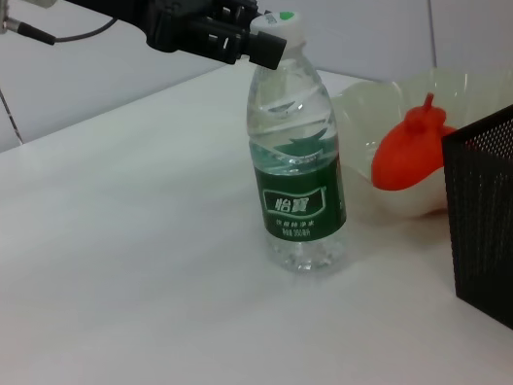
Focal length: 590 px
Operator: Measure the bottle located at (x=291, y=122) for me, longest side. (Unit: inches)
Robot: 7.1 in
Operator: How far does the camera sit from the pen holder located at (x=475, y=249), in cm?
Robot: 33.7 cm
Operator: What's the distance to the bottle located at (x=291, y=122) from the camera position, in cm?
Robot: 38.3 cm
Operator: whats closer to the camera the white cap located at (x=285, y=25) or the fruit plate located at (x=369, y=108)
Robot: the white cap
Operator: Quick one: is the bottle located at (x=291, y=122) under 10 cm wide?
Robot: yes
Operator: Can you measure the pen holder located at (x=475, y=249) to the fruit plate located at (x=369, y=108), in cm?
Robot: 25.9 cm
